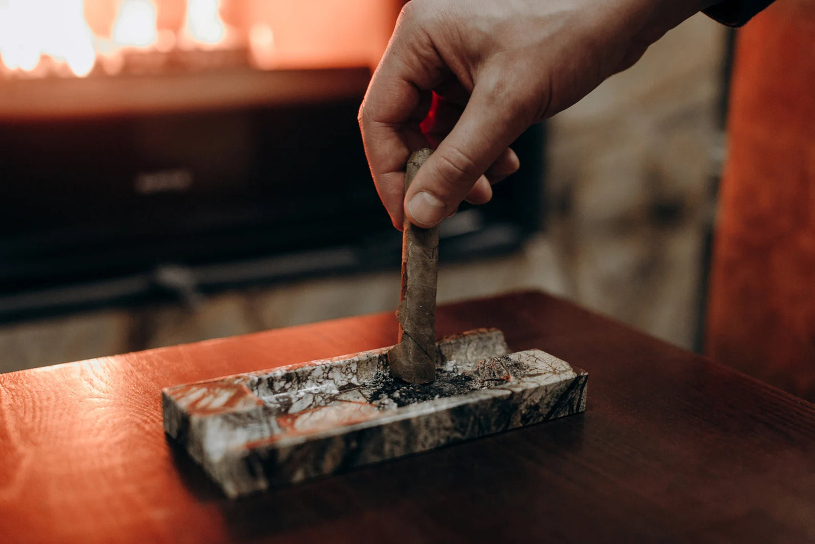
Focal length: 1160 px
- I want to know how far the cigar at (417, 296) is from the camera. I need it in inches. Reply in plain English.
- I'd say 22.0 in.
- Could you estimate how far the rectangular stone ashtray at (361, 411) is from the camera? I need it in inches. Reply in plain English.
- 20.6 in from the camera.
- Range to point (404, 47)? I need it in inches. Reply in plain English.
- I'd say 22.8 in.
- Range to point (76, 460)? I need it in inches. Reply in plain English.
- 19.8 in from the camera.
